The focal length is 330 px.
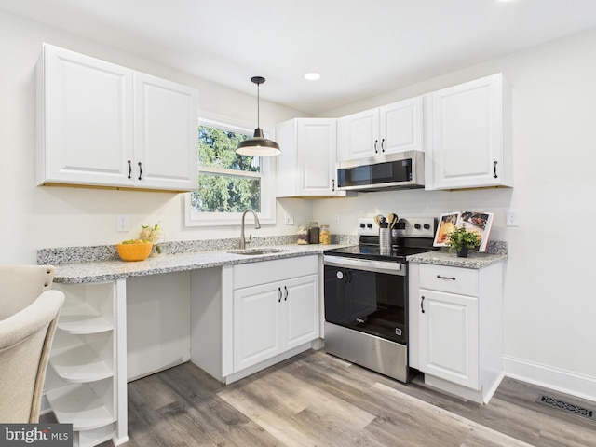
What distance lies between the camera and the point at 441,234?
2.64 m

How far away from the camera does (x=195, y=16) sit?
6.47 ft

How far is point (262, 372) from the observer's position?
2516 mm

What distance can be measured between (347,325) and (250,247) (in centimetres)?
113

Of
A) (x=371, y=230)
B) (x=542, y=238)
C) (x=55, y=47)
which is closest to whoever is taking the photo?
(x=55, y=47)

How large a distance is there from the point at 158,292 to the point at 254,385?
3.30 feet

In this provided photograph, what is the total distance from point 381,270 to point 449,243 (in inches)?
21.4

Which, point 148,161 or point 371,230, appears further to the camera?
point 371,230

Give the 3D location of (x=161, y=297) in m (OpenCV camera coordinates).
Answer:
(-1.06, 0.58, 2.55)

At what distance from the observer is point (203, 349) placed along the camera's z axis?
2521 millimetres

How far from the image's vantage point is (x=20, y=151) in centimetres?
196

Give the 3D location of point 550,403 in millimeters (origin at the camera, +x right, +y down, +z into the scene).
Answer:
(1593, 1136, 2070)

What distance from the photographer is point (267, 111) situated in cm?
335

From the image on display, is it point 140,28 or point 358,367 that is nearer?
point 140,28

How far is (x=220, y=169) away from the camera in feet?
9.75

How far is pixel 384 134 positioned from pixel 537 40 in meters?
1.18

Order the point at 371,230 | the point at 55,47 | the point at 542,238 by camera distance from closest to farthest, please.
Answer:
the point at 55,47 < the point at 542,238 < the point at 371,230

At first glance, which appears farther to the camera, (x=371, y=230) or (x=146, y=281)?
(x=371, y=230)

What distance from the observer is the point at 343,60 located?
255 cm

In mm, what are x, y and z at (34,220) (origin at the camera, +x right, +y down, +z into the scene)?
(-1605, -20, 2004)

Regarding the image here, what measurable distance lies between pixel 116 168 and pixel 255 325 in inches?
55.7

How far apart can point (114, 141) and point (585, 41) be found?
3117mm

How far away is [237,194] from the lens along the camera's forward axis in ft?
10.4
